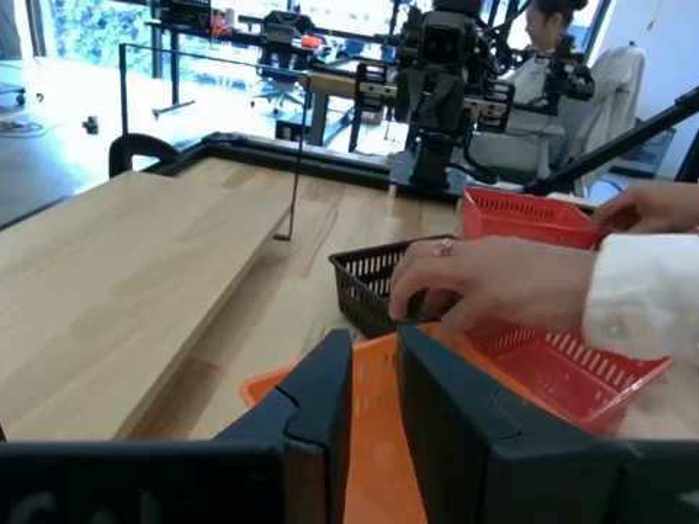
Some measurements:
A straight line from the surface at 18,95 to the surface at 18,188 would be 2.04 m long.
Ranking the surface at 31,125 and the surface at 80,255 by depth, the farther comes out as the surface at 31,125.
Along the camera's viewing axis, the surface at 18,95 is 4.28 m out.
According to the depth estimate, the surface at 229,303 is 0.43 m from the camera.
